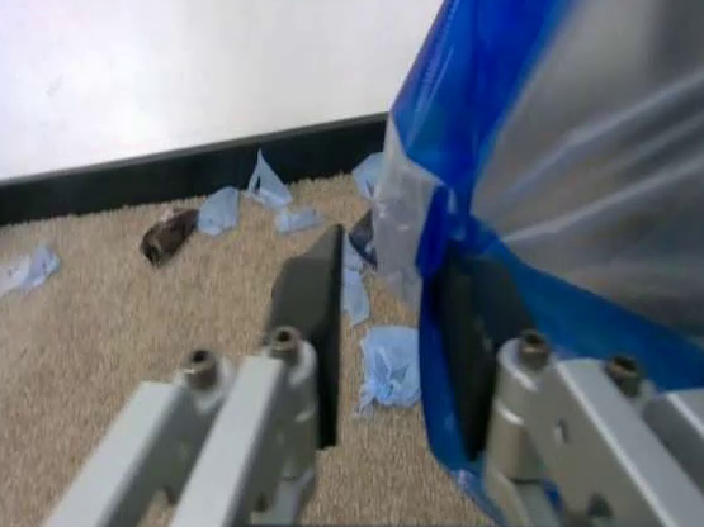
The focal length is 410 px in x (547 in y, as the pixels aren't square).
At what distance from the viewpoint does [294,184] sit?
46.4 cm

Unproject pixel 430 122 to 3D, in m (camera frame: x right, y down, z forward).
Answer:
(0.021, -0.028, 0.108)

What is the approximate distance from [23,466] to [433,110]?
0.38 m

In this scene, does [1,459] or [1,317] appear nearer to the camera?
[1,459]

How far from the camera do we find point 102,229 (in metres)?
0.49

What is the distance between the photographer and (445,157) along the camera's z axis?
11.1 cm

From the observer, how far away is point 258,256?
0.41 metres

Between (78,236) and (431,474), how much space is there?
1.517 ft

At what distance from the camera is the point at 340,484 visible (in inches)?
10.65

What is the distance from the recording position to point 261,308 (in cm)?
37.3

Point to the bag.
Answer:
(557,139)

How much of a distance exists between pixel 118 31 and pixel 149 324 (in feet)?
0.72

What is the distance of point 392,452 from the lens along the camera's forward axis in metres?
0.28

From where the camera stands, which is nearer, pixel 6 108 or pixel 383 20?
pixel 383 20

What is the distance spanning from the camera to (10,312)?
43.3 centimetres

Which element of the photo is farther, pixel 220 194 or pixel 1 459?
pixel 220 194

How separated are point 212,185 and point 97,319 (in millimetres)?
160

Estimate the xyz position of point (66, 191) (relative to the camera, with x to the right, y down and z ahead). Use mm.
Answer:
(-353, -67, 503)
